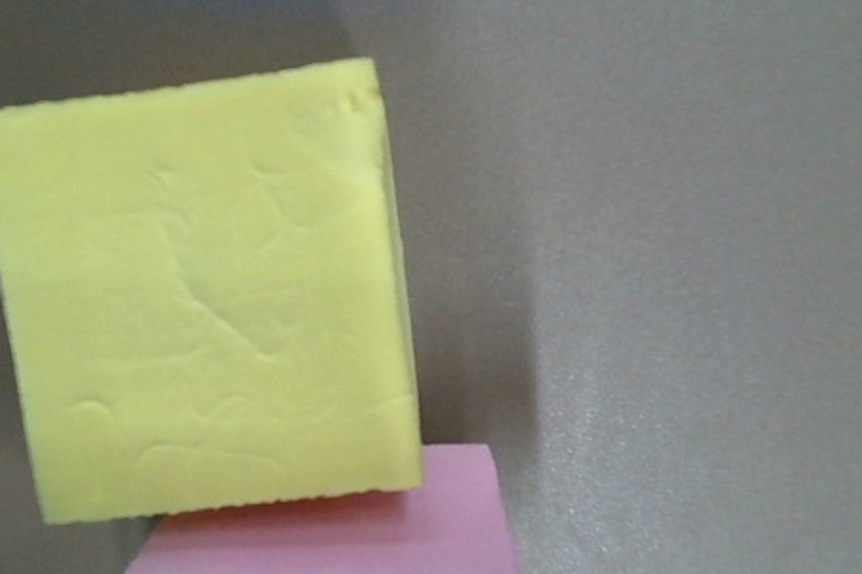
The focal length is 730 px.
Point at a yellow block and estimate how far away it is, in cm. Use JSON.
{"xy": [197, 242], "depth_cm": 10.8}
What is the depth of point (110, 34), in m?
0.16
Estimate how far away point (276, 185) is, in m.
0.11
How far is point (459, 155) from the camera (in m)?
0.16
